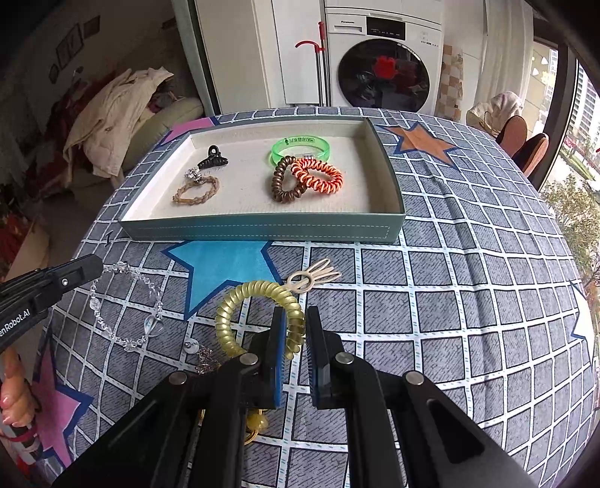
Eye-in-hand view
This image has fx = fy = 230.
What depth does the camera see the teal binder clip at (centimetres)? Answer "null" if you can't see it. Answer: null
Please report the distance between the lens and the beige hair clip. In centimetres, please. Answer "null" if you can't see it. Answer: 17.7 centimeters.
